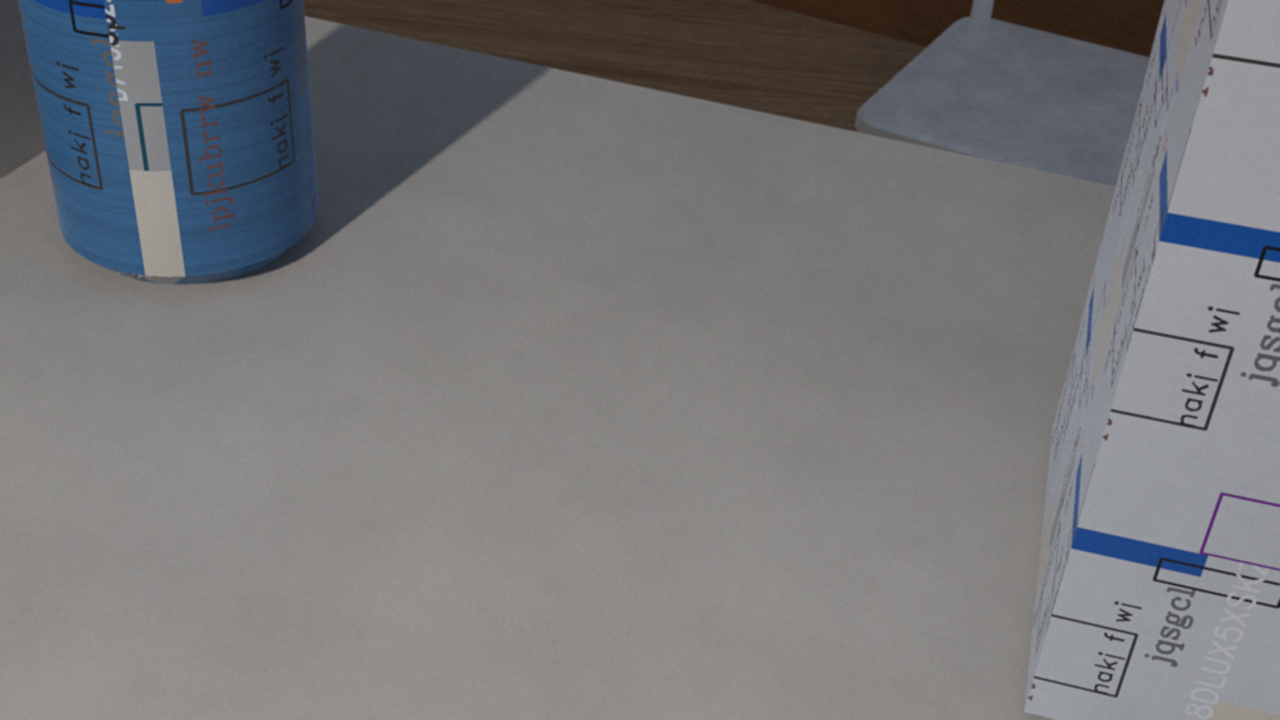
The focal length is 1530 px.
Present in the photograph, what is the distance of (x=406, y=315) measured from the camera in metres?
0.38

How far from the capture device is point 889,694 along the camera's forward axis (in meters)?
0.28

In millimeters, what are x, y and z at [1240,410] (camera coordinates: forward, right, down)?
(233, 92, 8)

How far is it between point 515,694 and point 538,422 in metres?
0.08

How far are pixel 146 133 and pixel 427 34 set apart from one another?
286.9 cm

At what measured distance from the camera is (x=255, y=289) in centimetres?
38.2

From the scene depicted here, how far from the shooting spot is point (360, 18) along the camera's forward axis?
10.445 feet

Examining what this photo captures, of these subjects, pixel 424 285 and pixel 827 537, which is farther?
pixel 424 285

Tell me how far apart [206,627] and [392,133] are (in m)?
0.21

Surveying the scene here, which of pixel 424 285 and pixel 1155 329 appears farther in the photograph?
pixel 424 285

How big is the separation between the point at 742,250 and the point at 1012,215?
0.08 meters

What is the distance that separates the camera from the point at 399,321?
37.4cm

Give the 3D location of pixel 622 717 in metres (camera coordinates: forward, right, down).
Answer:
(0.273, -0.003, 0.064)

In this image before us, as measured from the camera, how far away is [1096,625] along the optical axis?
26.3 cm

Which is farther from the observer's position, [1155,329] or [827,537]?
[827,537]

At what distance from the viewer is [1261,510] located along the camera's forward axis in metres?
0.24

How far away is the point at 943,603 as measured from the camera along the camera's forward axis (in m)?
0.30

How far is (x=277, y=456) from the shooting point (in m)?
0.33

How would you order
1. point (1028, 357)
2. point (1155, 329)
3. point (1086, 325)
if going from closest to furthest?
point (1155, 329)
point (1086, 325)
point (1028, 357)

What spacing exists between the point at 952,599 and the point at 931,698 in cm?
2.8

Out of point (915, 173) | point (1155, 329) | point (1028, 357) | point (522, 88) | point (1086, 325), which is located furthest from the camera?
point (522, 88)

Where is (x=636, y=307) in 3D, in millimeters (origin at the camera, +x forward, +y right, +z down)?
(385, -1, -13)

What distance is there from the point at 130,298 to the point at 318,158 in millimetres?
85
